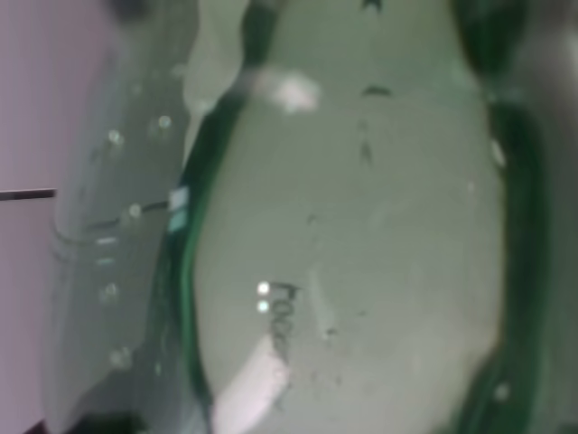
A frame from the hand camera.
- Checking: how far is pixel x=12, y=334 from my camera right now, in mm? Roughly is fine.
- Around 391 millimeters.
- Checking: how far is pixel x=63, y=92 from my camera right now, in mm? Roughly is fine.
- Around 419 millimeters.
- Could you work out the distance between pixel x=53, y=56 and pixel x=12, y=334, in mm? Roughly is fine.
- Around 207 millimeters.
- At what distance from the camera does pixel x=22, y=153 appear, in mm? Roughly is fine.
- Around 406 millimeters.
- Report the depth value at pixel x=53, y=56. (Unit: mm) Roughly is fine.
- Around 417 millimeters.
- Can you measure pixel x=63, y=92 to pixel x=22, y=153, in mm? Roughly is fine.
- Around 55 millimeters.
